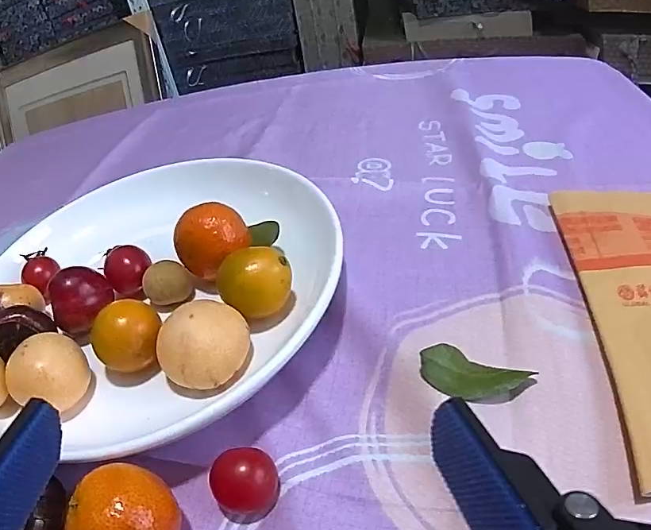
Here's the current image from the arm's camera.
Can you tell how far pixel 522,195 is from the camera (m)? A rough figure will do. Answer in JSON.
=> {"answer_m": 0.32}
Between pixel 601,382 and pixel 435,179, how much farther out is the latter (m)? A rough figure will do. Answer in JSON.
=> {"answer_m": 0.16}
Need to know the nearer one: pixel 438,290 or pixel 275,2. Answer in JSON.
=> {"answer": "pixel 438,290"}
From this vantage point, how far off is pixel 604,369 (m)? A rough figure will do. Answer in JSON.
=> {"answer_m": 0.21}
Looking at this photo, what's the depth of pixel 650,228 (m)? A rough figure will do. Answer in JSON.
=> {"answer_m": 0.26}
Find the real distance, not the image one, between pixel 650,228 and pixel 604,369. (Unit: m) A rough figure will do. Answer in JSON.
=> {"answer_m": 0.12}
